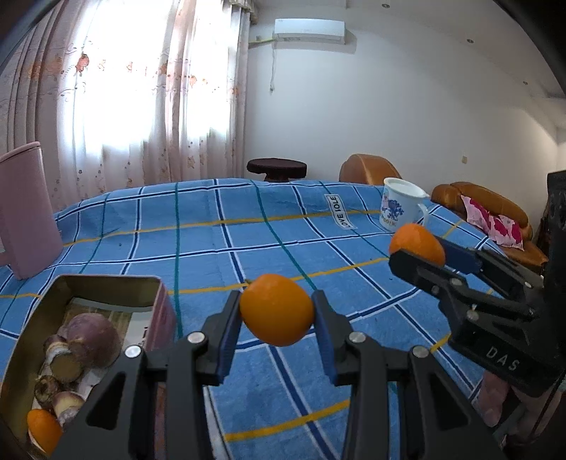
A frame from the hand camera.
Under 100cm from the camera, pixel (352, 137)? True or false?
false
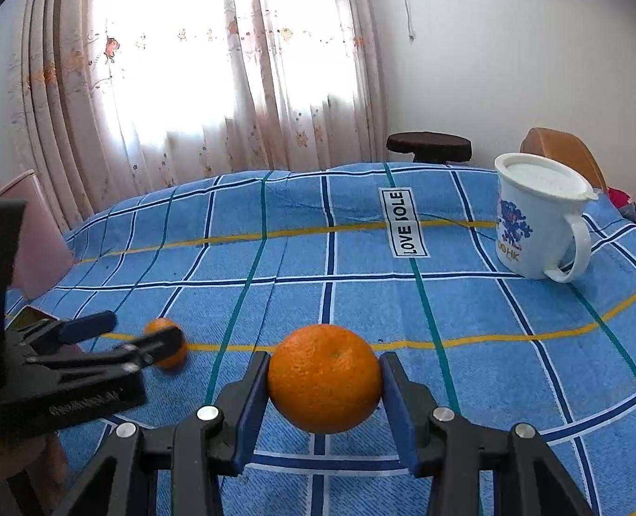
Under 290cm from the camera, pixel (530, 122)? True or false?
true
